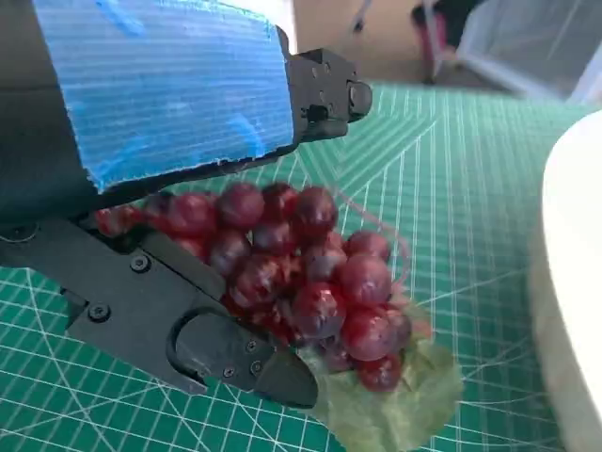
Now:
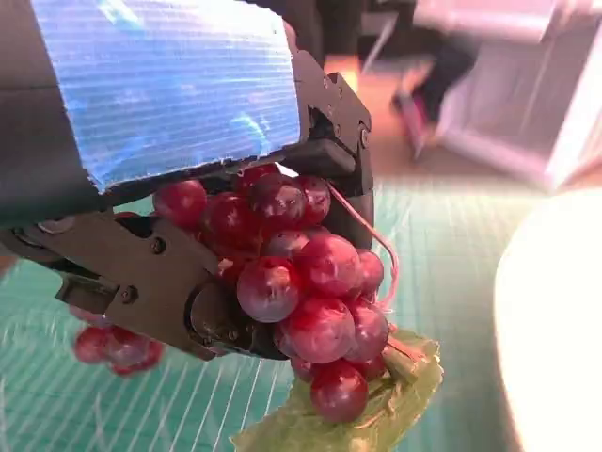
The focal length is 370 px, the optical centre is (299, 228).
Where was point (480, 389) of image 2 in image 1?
[495, 295]
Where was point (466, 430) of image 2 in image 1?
[479, 330]
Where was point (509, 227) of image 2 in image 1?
[538, 145]
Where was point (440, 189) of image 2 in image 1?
[469, 102]
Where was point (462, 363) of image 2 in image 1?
[480, 270]
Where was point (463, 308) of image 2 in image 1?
[484, 220]
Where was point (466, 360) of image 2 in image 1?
[483, 268]
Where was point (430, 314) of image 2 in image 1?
[451, 224]
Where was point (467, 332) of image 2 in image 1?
[487, 243]
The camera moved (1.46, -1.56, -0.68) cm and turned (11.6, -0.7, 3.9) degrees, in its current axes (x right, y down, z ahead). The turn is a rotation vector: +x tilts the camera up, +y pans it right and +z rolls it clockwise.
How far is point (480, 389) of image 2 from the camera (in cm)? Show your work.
Same point in image 1: (495, 295)
Lens distortion: small
With the camera's turn undone = (495, 295) rotated by (-11.6, 0.7, -3.9) degrees = (519, 362)
Disparity in x = 519 - 480 = 39 px
Pixels from centre = 519 - 299 = 220 px
Depth = (focal length * move right - pixels from centre * move ahead) / disparity = (370 * 1.46 - 220 * (-0.68)) / 39 = (540.2 - (-149.6)) / 39 = 689.8 / 39 = 17.7 cm
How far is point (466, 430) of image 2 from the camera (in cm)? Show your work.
Same point in image 1: (479, 330)
Lens distortion: small
With the camera's turn undone = (479, 330) rotated by (-11.6, 0.7, -3.9) degrees = (509, 403)
Disparity in x = 509 - 466 = 43 px
Pixels from centre = 509 - 299 = 210 px
Depth = (focal length * move right - pixels from centre * move ahead) / disparity = (370 * 1.46 - 210 * (-0.68)) / 43 = (540.2 - (-142.8)) / 43 = 683 / 43 = 15.9 cm
